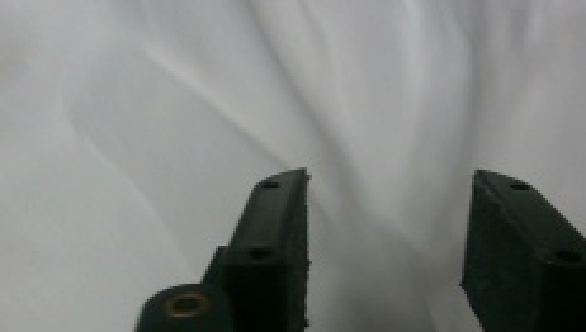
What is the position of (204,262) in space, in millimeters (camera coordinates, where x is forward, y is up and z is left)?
(182, -32, 29)

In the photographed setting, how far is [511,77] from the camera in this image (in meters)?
0.201

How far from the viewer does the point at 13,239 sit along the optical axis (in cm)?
19.9

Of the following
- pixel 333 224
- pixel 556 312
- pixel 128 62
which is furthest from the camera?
pixel 128 62

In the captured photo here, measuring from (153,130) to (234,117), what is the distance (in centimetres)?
3.2

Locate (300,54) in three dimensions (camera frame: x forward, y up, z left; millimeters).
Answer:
(221, 44, -3)

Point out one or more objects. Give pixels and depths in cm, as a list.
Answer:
- narrower strip (546, 107): 19.0 cm
- garment (115, 79): 23.4 cm

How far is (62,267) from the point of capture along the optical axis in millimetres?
190

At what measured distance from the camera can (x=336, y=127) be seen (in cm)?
20.0

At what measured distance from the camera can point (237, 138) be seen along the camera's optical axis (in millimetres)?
208

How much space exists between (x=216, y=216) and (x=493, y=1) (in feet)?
0.463

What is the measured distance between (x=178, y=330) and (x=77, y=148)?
0.168 meters

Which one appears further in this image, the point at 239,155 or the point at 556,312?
the point at 239,155

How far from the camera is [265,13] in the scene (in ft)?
0.771

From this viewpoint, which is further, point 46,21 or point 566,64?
point 46,21

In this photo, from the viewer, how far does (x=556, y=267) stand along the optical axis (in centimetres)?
7.0

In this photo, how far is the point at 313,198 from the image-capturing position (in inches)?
7.39

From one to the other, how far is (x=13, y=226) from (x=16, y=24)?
108 millimetres
